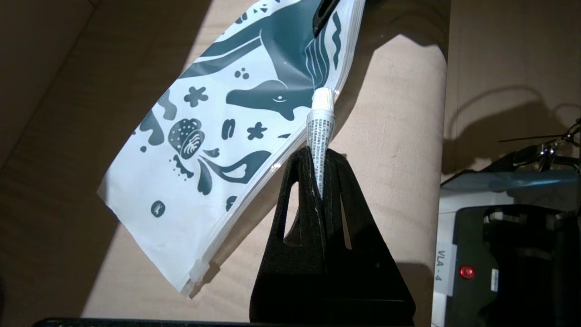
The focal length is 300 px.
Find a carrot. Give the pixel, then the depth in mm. I don't see the carrot anywhere in the frame.
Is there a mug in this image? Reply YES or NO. NO
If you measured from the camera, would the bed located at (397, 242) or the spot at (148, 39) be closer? I can't see the bed here.
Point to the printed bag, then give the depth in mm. (218, 136), 187mm
